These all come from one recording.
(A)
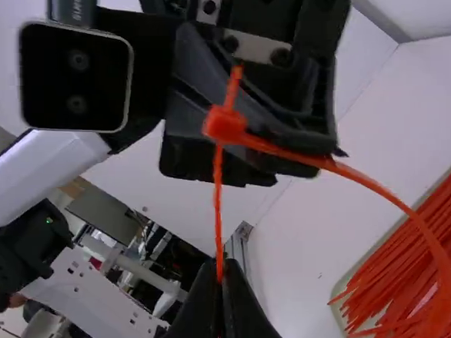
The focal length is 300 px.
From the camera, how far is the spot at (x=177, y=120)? about 4.9 inches
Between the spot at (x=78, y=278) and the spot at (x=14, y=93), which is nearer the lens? the spot at (x=78, y=278)
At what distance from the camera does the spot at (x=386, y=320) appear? about 14.1 inches
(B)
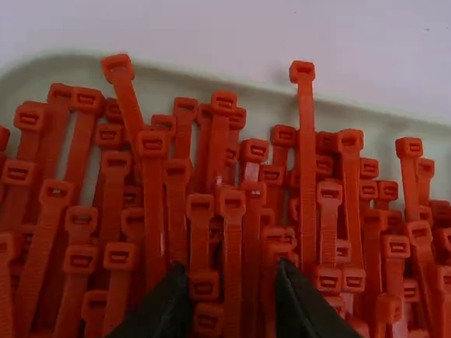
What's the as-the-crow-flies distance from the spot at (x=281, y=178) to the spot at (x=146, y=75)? about 2.5 inches
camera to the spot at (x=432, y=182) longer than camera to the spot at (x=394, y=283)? yes
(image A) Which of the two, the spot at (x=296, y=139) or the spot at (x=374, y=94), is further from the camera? the spot at (x=374, y=94)
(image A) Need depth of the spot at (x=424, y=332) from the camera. about 12.2 inches
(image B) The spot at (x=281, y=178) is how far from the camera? about 4.5 inches
